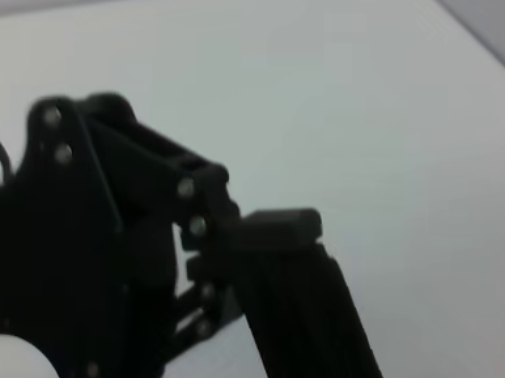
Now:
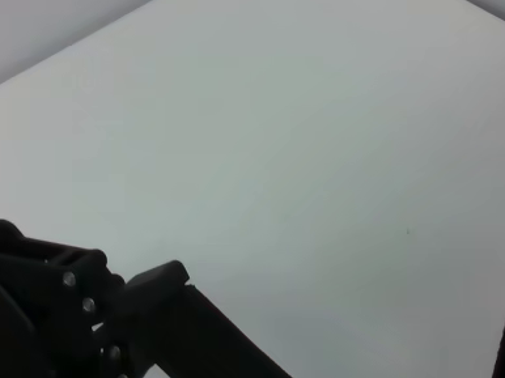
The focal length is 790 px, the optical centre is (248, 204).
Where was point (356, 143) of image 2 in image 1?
[388, 187]
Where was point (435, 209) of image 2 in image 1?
[451, 277]
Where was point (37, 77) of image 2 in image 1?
[85, 19]
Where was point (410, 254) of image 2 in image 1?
[415, 312]
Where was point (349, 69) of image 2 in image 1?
[400, 117]
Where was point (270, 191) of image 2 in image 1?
[290, 205]
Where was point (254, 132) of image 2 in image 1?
[289, 144]
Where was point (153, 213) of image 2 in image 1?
hidden
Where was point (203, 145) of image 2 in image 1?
[234, 139]
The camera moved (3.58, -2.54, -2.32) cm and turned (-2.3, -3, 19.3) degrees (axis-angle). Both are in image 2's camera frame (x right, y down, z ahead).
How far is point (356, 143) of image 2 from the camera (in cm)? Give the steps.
Same point in image 1: (388, 187)
Lens distortion: small
With the camera's turn undone = (388, 187) rotated by (2.3, 3, -19.3) degrees = (412, 103)
Shift in x = 412 - 356 = 56 px
Pixels from centre = 412 - 248 = 164 px
Depth = (focal length · move right - pixels from centre · move ahead) / shift = (790 · 3.58 - 164 · (-2.32)) / 56 = (2828.2 - (-380.48)) / 56 = 3208.68 / 56 = 57.3 cm
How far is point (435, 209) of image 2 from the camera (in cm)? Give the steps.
Same point in image 1: (451, 277)
Lens distortion: small
With the camera's turn undone = (451, 277) rotated by (2.3, 3, -19.3) degrees = (502, 167)
Shift in x = 502 - 435 = 67 px
Pixels from centre = 502 - 248 = 254 px
Depth = (focal length · move right - pixels from centre · move ahead) / shift = (790 · 3.58 - 254 · (-2.32)) / 67 = (2828.2 - (-589.28)) / 67 = 3417.48 / 67 = 51.0 cm
